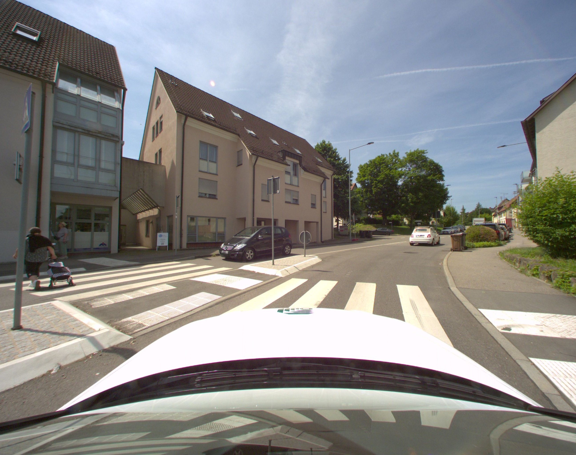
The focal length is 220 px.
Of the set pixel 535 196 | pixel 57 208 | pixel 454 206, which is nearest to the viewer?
pixel 535 196

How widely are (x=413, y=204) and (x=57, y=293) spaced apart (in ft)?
154

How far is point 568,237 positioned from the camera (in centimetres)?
634

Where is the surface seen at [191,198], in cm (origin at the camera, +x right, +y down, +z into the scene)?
(-705, -194, 1509)

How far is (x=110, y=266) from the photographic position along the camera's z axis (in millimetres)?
8084

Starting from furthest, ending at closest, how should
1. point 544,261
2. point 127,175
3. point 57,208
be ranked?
1. point 127,175
2. point 57,208
3. point 544,261

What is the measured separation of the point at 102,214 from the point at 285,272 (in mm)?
13780

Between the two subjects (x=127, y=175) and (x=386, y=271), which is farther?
(x=127, y=175)

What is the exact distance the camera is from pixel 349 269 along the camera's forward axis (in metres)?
7.62

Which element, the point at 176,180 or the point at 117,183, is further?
the point at 176,180

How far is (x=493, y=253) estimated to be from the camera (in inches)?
412

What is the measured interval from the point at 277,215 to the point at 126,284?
44.0ft

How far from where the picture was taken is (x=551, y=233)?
6.54 meters

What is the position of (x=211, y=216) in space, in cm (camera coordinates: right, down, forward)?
(-601, -73, 1612)

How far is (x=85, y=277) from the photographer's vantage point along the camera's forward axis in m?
6.54

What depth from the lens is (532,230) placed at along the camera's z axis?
714 cm

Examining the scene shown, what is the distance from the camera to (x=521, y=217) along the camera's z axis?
7512 mm

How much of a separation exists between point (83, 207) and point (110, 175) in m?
2.42

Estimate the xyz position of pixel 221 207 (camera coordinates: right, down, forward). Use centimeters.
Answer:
(-545, -141, 1672)

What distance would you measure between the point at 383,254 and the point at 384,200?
3935 centimetres

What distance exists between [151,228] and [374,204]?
40.8 meters

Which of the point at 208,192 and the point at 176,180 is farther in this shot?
the point at 208,192

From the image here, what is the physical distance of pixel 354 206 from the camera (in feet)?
96.2
